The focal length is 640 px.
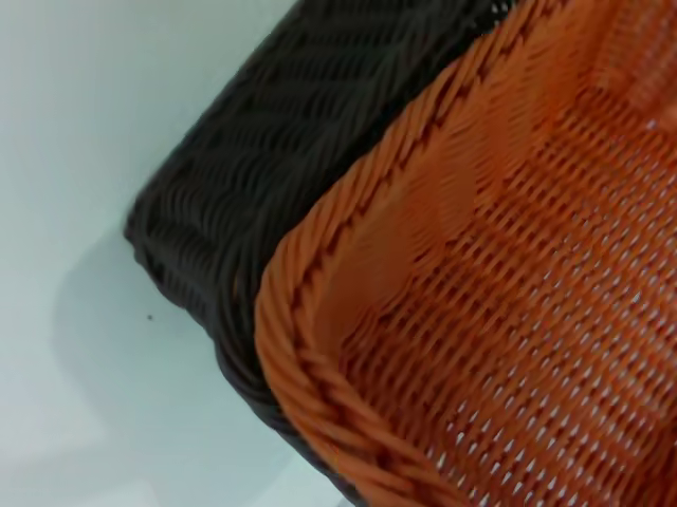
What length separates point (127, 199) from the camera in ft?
0.87

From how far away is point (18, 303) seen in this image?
0.24m

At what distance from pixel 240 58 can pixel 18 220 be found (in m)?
0.12

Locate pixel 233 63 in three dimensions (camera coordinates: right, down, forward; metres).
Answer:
(-0.049, -0.084, 0.283)

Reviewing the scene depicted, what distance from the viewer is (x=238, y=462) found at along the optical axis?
368 mm

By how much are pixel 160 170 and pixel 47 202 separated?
0.04 meters

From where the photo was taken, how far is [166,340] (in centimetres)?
30.3

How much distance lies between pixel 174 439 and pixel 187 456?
1.7cm

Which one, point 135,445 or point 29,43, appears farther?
point 135,445

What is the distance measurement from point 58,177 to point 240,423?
0.18 m

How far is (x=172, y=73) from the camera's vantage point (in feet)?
0.86

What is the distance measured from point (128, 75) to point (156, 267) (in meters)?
0.07

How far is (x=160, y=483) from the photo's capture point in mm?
328

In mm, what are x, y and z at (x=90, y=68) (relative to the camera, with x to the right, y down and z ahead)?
(-94, -69, 238)

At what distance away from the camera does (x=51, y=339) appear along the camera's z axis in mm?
260

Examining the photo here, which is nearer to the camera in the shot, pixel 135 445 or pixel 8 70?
pixel 8 70

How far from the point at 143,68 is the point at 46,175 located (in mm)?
56

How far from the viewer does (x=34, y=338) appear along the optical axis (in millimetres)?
254

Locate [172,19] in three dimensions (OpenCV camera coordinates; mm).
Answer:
(-69, -94, 258)

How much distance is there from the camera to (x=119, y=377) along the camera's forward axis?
0.29 metres
